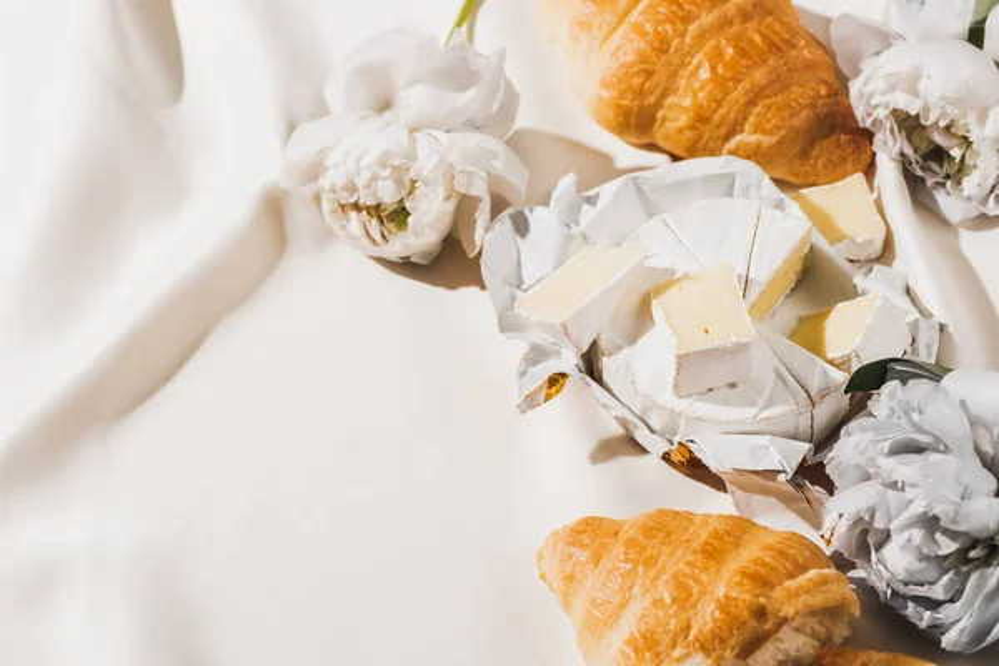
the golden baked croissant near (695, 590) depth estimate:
463 millimeters
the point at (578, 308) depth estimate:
538 millimeters
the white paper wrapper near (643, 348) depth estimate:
547 millimeters
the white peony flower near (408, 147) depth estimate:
597 millimeters
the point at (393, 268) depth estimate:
639 millimeters
